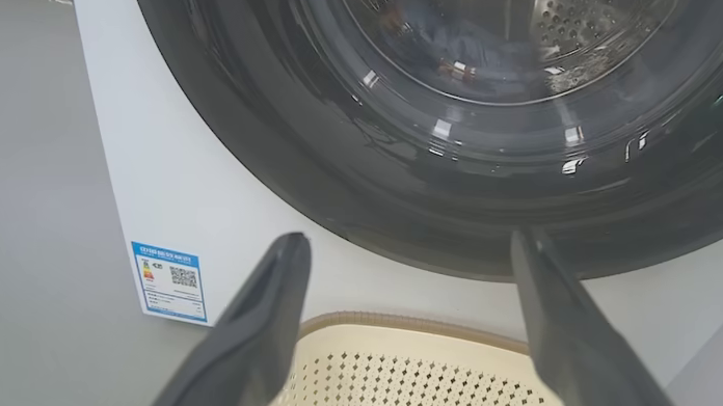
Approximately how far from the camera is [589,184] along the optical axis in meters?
0.34

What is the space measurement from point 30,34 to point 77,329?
28.35 inches

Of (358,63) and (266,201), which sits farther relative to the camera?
(266,201)

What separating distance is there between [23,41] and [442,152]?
0.98 m

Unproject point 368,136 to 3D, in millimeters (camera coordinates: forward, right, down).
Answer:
(362, 6, -47)

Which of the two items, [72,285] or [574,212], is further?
[72,285]

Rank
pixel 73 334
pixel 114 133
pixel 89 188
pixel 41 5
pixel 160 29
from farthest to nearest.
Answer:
pixel 41 5, pixel 89 188, pixel 73 334, pixel 114 133, pixel 160 29

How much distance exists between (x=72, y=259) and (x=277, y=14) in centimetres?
47.9

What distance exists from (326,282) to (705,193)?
327 millimetres

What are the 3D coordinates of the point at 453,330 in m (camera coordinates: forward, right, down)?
(0.467, 0.085, 0.117)

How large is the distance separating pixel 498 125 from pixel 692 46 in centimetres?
13.8

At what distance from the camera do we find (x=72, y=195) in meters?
0.73

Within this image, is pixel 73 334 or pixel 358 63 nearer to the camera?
pixel 358 63

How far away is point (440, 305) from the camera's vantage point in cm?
48.8

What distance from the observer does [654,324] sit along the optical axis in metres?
0.46

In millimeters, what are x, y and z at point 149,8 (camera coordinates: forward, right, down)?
(317, -130, -120)

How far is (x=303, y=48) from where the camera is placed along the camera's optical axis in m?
0.34

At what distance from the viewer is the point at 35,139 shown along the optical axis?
2.670 ft

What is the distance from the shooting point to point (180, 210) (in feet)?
1.53

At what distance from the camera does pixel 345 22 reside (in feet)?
1.11

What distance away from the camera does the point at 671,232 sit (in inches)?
12.89

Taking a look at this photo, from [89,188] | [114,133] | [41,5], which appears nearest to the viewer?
[114,133]

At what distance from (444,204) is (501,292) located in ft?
0.47
